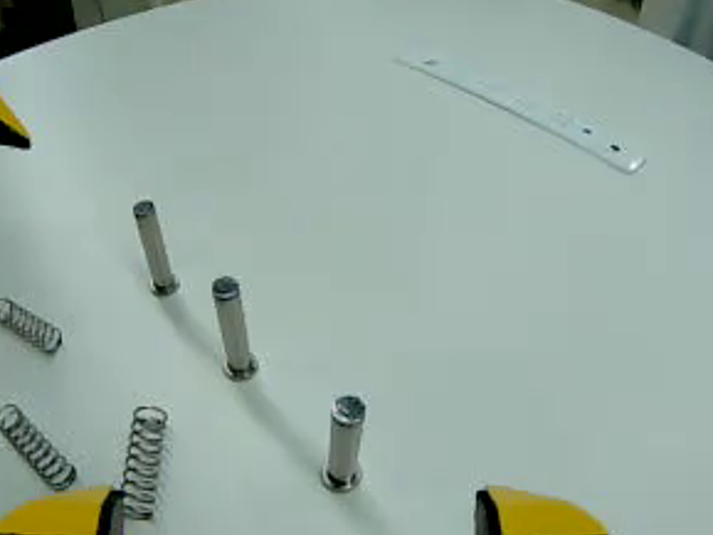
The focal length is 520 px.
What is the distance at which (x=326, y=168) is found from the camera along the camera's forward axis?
0.389 metres

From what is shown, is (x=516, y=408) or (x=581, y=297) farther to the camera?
(x=581, y=297)

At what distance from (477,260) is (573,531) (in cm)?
24.5

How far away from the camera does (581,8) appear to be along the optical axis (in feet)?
2.895

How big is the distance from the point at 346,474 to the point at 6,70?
71.3 cm

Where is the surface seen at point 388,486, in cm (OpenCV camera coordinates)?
(1.5, 9.5, 21.1)

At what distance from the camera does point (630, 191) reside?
0.394 metres

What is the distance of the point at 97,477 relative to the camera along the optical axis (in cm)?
20.1

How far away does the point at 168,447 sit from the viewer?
21.7 centimetres

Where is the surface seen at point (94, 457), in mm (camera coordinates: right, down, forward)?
(-119, 90, 208)

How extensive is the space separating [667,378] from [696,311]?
71 millimetres

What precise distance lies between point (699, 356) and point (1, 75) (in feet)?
2.711

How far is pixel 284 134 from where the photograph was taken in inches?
16.77

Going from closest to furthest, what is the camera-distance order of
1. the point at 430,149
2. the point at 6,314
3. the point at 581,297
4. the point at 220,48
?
1. the point at 6,314
2. the point at 581,297
3. the point at 430,149
4. the point at 220,48

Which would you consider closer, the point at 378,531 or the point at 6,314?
the point at 378,531

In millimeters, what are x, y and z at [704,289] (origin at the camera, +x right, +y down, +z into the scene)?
(248, 17, 309)

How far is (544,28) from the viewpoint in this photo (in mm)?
727

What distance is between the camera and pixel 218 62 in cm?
55.2

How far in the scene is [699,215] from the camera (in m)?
0.375

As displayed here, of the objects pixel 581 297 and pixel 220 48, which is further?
pixel 220 48

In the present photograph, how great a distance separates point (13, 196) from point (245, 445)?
298 mm

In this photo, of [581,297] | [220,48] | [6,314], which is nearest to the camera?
[6,314]

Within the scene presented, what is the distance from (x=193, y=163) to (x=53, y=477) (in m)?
0.267
